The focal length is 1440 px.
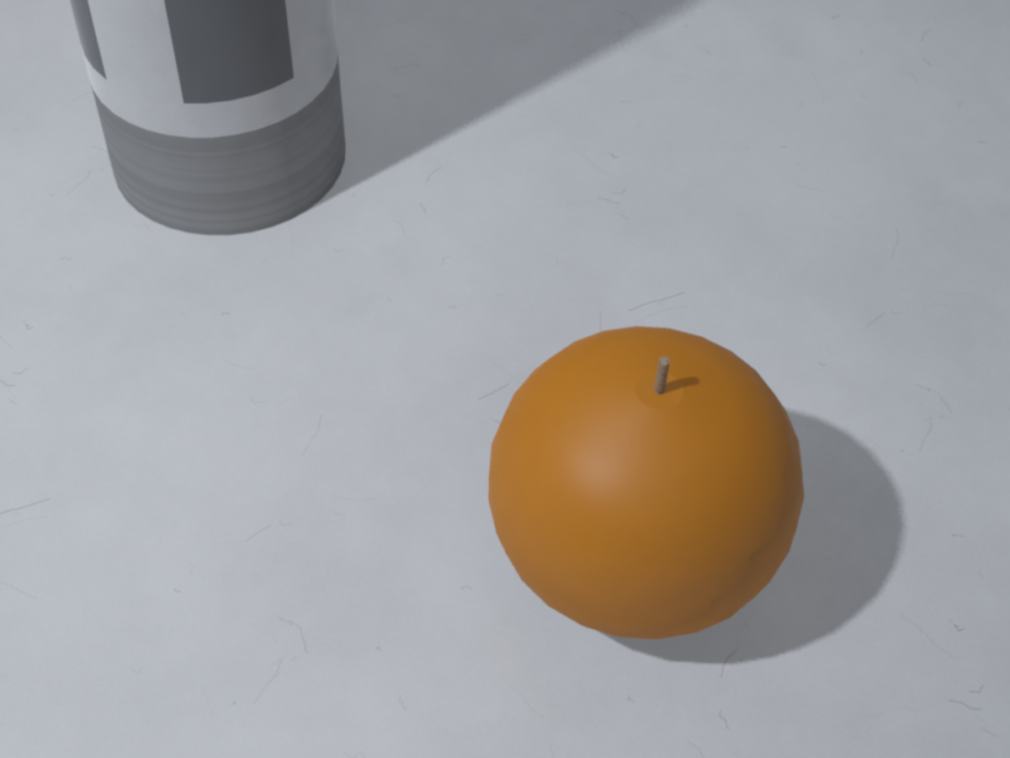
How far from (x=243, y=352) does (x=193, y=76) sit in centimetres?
8.0

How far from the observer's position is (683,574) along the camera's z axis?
1.041ft

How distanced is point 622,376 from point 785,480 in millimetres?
44

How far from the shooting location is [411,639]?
36.1cm

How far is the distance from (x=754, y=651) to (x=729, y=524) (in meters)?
0.059

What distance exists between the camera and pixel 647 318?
0.432 metres

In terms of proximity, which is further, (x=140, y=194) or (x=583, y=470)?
(x=140, y=194)

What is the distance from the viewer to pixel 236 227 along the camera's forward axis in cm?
44.9

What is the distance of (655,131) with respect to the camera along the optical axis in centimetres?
48.6

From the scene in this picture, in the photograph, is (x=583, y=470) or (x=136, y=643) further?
(x=136, y=643)

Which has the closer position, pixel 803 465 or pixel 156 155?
pixel 803 465

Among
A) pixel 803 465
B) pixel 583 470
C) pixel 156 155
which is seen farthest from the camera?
pixel 156 155

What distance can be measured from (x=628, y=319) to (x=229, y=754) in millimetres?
174

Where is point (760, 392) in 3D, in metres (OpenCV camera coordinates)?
(0.059, 0.003, 0.333)

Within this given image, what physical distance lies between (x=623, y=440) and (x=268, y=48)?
166mm

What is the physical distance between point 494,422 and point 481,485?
22mm

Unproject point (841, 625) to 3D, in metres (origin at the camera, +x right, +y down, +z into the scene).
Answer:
(0.086, 0.063, 0.366)

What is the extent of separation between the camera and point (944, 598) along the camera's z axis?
37.2cm

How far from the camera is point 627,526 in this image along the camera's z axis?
1.030 ft

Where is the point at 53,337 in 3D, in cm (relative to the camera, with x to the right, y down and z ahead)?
(-13.3, -1.2, 42.2)

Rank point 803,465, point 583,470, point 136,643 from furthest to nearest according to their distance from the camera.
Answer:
1. point 803,465
2. point 136,643
3. point 583,470

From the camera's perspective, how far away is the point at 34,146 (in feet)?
1.558

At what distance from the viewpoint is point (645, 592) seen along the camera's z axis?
0.320 meters
